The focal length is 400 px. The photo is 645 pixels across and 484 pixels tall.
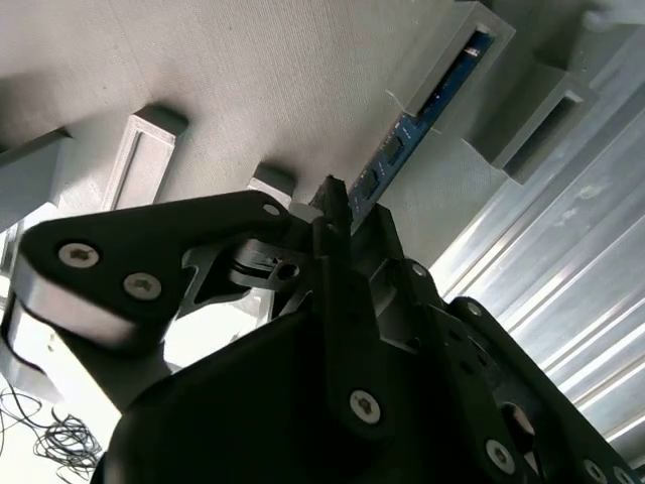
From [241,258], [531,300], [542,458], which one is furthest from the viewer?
[531,300]

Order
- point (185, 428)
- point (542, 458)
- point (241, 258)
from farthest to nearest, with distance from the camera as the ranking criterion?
point (241, 258) > point (542, 458) > point (185, 428)

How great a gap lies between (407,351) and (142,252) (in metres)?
0.062

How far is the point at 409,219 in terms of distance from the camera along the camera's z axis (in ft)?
0.567

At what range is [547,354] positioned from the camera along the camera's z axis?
220 millimetres

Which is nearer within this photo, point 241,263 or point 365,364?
point 365,364

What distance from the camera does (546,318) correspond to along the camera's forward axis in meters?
0.207

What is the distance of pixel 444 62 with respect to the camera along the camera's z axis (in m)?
0.120

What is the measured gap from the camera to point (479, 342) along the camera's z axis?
0.366 feet

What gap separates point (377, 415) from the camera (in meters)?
0.066

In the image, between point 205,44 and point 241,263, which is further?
point 205,44

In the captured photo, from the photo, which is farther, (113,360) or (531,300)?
(531,300)

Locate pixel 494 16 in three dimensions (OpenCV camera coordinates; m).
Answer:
(0.049, -0.062, 0.111)

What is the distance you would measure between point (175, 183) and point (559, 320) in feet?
0.660

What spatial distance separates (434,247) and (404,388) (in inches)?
4.26

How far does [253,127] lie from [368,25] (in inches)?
2.14

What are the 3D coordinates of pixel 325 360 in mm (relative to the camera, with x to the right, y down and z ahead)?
(1, 22, 71)

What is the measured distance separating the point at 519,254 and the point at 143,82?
0.176 meters

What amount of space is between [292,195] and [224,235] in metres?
0.062

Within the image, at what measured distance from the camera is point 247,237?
0.104 metres

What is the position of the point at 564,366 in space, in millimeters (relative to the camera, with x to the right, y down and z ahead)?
(139, 73, 225)

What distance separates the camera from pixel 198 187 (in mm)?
165

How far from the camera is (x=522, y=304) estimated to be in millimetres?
202
